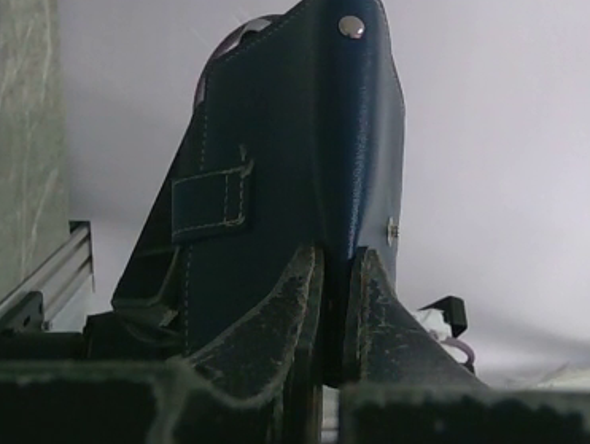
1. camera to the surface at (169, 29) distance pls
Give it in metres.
approximately 0.759 metres
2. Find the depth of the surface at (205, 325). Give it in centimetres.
approximately 17.8 centimetres
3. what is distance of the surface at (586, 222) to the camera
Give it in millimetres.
approximately 893 millimetres
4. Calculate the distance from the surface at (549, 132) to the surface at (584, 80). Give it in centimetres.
approximately 8.6 centimetres
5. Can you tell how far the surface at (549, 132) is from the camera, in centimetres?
approximately 83.4 centimetres
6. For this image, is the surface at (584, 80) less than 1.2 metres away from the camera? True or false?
true
